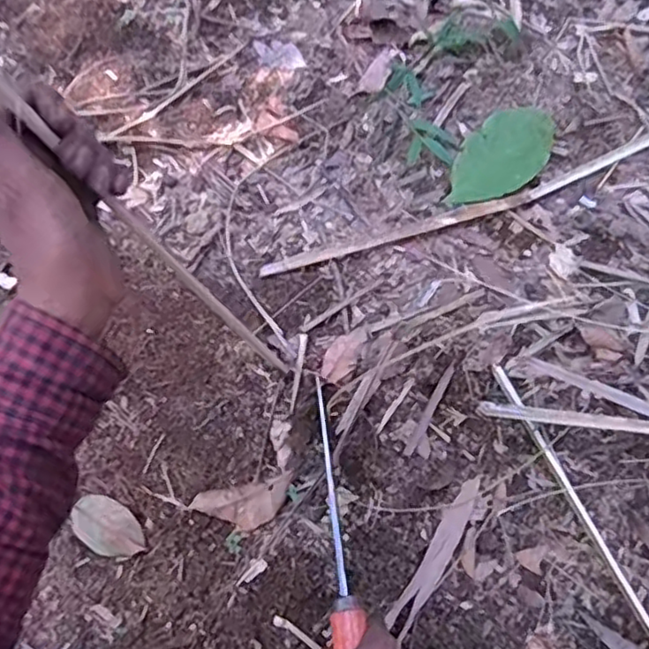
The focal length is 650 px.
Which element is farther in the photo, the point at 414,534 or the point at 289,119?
the point at 289,119

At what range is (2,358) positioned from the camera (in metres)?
0.324

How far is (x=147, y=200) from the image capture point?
87.3cm

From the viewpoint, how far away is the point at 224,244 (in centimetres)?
83.4

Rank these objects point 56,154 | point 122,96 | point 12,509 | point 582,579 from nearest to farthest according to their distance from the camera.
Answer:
point 12,509, point 56,154, point 582,579, point 122,96

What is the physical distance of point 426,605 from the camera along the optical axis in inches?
24.41

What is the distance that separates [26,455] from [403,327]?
19.66 inches

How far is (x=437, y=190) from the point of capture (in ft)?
2.728

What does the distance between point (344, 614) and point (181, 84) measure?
73.0 cm

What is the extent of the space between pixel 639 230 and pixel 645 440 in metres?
0.261

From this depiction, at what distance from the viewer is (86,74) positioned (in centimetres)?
95.4

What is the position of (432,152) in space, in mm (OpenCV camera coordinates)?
(140, -220, 848)

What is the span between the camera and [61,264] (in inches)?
12.99

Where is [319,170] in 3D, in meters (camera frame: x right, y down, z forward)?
(-0.006, -0.198, 0.864)

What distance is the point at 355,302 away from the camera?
78.0 cm

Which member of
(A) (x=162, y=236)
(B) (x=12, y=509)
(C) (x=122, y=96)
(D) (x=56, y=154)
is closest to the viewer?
(B) (x=12, y=509)

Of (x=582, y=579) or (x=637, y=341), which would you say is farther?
(x=637, y=341)

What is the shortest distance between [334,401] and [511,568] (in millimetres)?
256

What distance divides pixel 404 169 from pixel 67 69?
50.5 cm

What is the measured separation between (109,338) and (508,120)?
57.1 centimetres

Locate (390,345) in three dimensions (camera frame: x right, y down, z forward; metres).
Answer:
(0.077, 0.026, 0.750)

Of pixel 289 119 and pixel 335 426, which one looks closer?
pixel 335 426

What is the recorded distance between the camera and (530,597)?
24.58 inches
